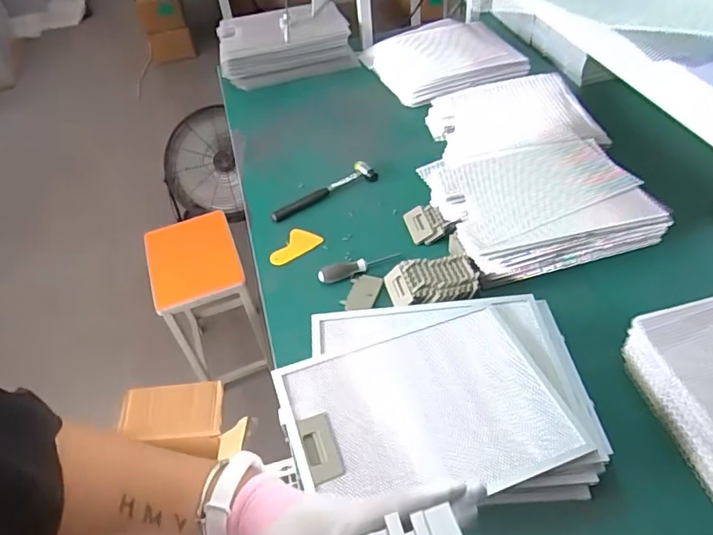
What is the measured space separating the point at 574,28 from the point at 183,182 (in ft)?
5.815

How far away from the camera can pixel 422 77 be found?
4.684 ft

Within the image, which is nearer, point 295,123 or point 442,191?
point 442,191

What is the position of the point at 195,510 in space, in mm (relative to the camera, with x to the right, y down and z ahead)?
(-118, 179, 395)

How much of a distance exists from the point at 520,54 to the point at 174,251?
3.588 ft

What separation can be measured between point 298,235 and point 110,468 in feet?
2.259

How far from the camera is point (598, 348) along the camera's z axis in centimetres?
81.0

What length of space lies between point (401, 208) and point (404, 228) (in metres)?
0.049

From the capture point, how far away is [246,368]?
1657mm

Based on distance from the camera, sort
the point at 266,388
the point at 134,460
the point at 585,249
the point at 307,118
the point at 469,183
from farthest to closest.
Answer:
the point at 266,388
the point at 307,118
the point at 469,183
the point at 585,249
the point at 134,460

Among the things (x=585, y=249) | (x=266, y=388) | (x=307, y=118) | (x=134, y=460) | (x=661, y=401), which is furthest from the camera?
(x=266, y=388)

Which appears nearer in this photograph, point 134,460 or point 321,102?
point 134,460

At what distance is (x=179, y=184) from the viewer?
2.064 metres

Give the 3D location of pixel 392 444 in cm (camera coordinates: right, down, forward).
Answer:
(4.5, 22.5, 68.1)

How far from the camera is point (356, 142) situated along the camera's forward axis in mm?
1390

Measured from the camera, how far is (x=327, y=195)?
1.135 meters

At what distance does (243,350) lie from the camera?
74.51 inches

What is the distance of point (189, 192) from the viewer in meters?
2.045

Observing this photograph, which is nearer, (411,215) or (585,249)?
(585,249)

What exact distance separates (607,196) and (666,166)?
0.737ft

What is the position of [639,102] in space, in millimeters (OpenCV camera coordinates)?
(581, -339, 1099)

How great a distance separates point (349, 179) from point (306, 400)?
0.560 m

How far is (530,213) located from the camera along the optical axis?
36.91 inches
